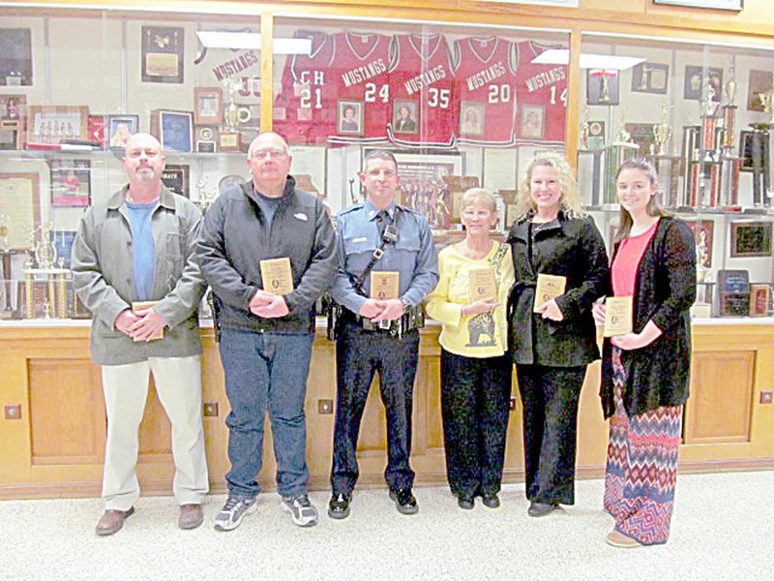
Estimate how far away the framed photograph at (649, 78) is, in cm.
365.8
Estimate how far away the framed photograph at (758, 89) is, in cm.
374.8
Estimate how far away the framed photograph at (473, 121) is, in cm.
360.0
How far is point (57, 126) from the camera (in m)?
3.303
